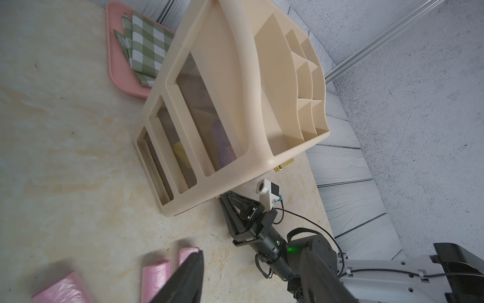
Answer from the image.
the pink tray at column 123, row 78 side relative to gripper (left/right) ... left
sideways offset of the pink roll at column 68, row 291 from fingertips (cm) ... 20 to the left
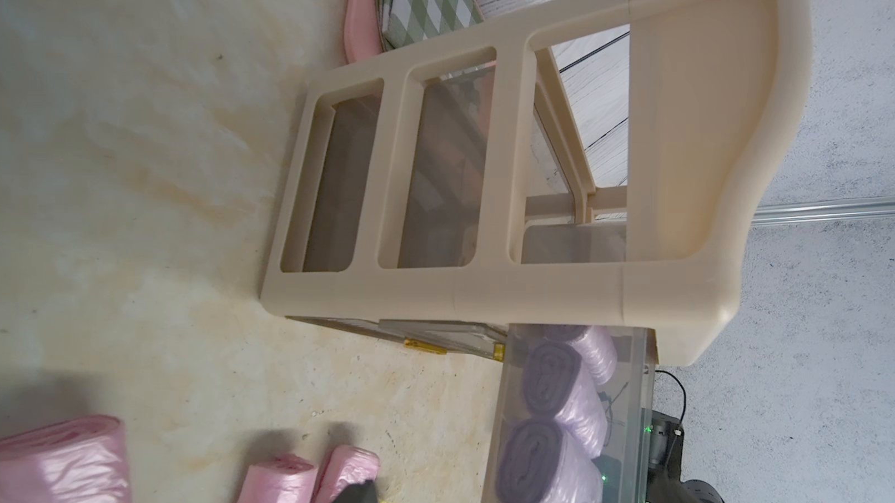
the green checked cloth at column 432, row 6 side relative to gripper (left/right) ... left
